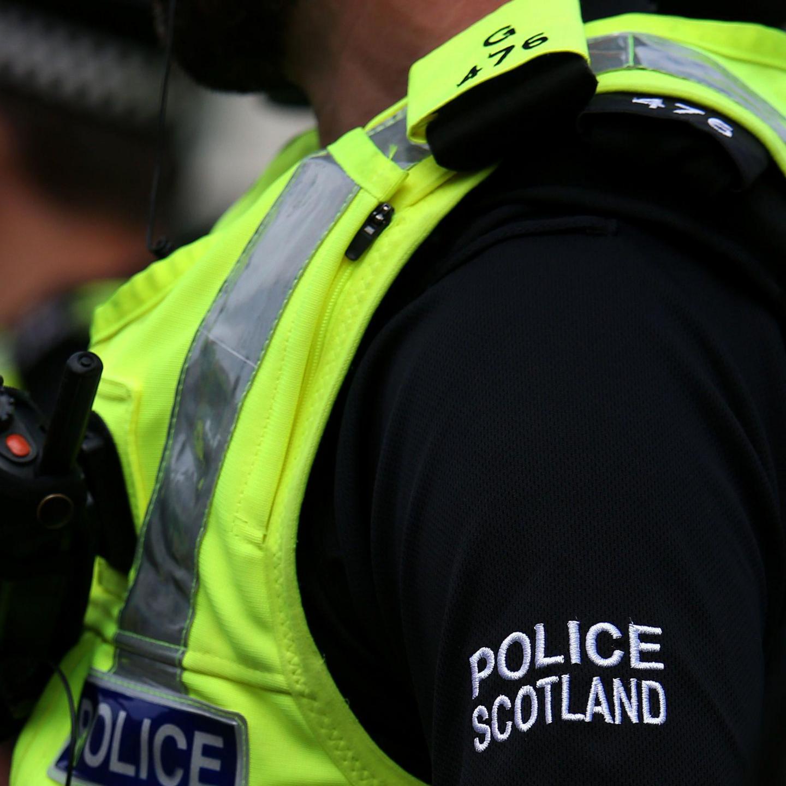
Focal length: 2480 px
How long is the white stitched lettering at pixel x=570, y=684, as best you can tell? Measure in cm. Round it. Answer in JSON.
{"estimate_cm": 7}
closest to cam between the white stitched lettering at pixel x=570, y=684 and the two-way radio at pixel x=3, y=551? Answer in JSON.
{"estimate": "white stitched lettering"}
What is the depth value of the reflective silver stripe at pixel x=220, y=407? Measure in cm. Round it. Answer in JSON.
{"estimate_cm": 106}
Taking depth into account, what's the distance between the white stitched lettering at pixel x=570, y=684 and the reflective silver stripe at pixel x=220, y=407? Measure in cm. Round it. Answer in JSON.
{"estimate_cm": 20}
